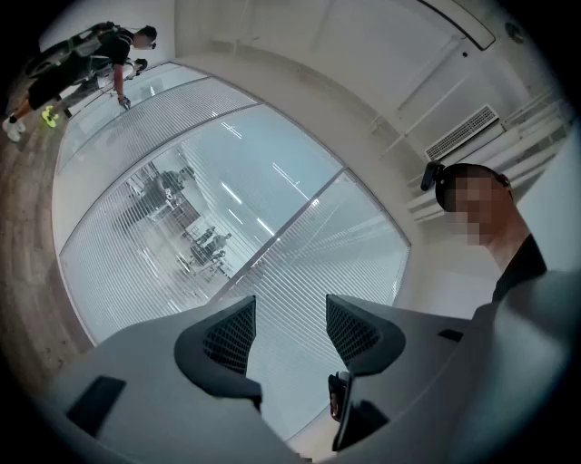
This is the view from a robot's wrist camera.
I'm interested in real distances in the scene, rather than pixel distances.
Prompt: Quick check: how far is pixel <184, 283> from pixel <168, 170>? Use a full sentence.
Response: The distance from pixel <184, 283> to pixel <168, 170> is 68.7cm.

Prompt: Of pixel <168, 170> and pixel <364, 202>, which has the smaller depth? Use a full sentence.
Response: In the depth comparison of pixel <168, 170> and pixel <364, 202>, the closer one is pixel <168, 170>.

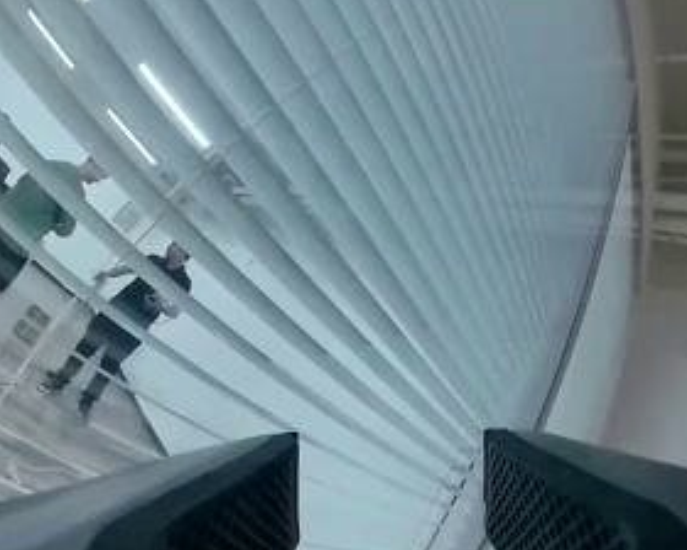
Prompt: Quick check: how far is pixel <661, 153> from pixel <393, 352>? Use a full sentence.
Response: The distance from pixel <661, 153> to pixel <393, 352> is 217.8cm.

Prompt: Of pixel <661, 153> and pixel <518, 278>, which has the smaller depth? Use a full sentence.
Response: In the depth comparison of pixel <661, 153> and pixel <518, 278>, the closer one is pixel <518, 278>.

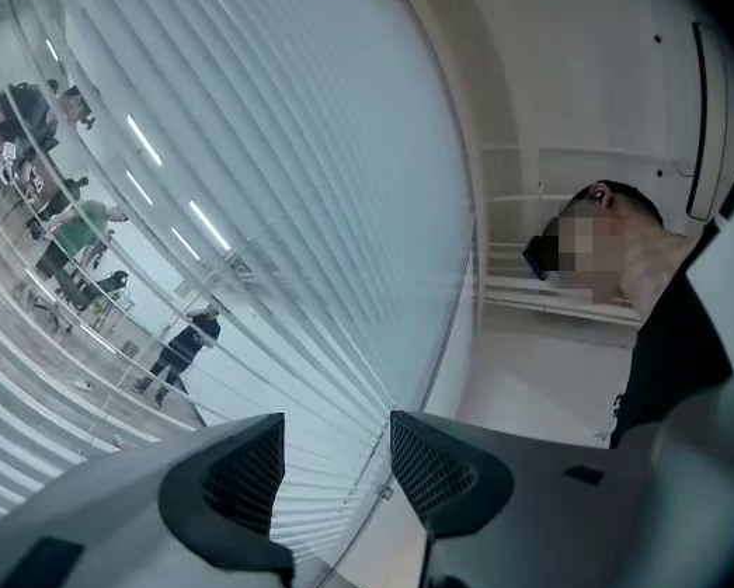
Prompt: Quick check: how far is pixel <278, 174> from pixel <507, 390>? Use a full sentence.
Response: The distance from pixel <278, 174> to pixel <507, 390> is 189.8cm.

Prompt: Of pixel <507, 390> and pixel <278, 174>, which has the smaller depth? Use a full sentence.
Response: In the depth comparison of pixel <507, 390> and pixel <278, 174>, the closer one is pixel <278, 174>.

